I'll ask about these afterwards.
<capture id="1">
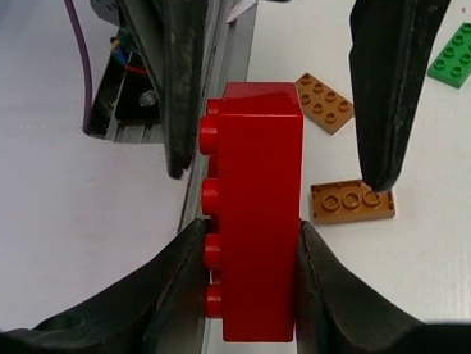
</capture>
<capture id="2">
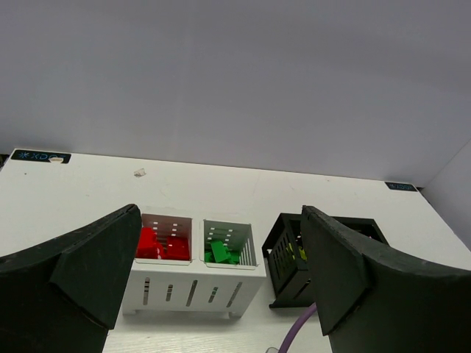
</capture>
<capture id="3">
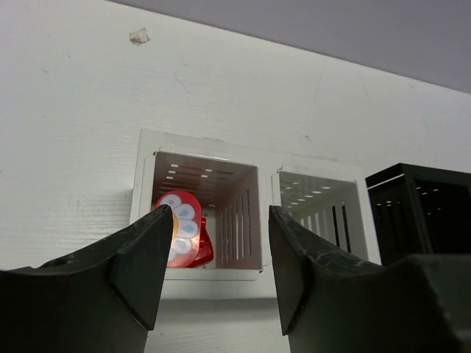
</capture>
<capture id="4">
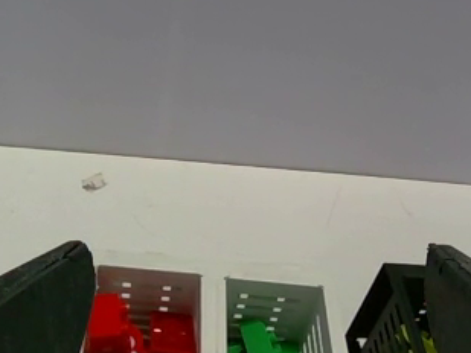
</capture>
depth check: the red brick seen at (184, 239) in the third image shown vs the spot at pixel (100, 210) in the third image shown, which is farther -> spot at pixel (100, 210) in the third image shown
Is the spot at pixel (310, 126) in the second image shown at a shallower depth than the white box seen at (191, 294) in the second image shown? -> no
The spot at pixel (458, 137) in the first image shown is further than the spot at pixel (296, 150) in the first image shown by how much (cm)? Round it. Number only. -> 28
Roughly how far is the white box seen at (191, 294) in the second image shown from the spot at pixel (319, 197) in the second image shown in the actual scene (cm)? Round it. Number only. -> 46
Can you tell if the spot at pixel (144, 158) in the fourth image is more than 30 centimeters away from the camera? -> yes
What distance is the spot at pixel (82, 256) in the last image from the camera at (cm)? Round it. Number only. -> 15
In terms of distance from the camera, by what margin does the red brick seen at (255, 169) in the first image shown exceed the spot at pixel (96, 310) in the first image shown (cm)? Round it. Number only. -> 3
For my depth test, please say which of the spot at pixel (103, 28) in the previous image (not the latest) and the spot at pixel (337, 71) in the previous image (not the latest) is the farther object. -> spot at pixel (337, 71) in the previous image (not the latest)
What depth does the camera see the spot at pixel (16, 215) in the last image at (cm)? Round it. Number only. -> 62
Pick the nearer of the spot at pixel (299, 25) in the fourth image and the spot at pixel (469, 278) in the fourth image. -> spot at pixel (469, 278) in the fourth image
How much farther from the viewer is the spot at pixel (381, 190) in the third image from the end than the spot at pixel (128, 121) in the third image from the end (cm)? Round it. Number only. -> 22
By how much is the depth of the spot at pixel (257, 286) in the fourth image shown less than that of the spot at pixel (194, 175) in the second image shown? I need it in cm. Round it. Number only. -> 25
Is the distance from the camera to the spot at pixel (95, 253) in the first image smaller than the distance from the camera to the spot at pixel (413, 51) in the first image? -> no
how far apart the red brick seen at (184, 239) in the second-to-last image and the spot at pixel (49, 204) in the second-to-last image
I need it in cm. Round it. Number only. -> 15
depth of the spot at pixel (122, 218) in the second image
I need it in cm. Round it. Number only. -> 13
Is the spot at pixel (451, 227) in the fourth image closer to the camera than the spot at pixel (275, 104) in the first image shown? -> no
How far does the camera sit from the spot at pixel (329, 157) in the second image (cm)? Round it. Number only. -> 78
